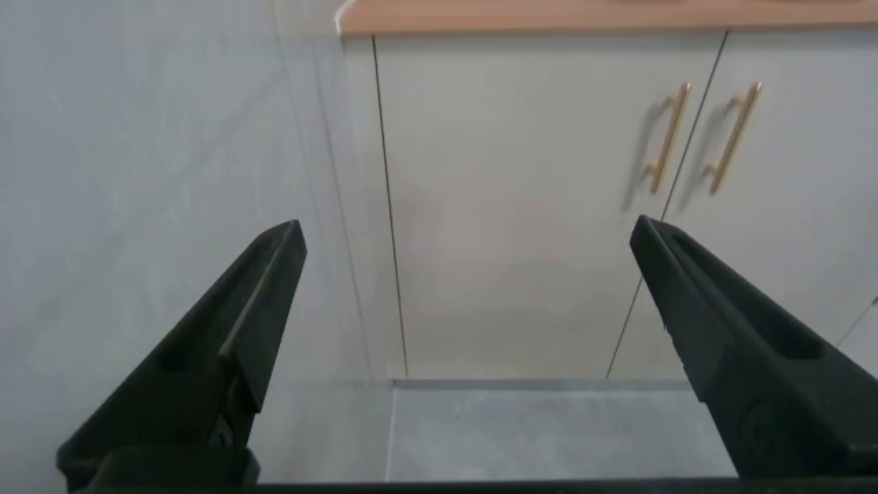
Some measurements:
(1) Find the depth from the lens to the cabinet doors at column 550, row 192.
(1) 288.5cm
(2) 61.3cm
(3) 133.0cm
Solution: (2)
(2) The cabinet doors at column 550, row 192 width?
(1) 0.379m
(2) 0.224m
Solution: (1)
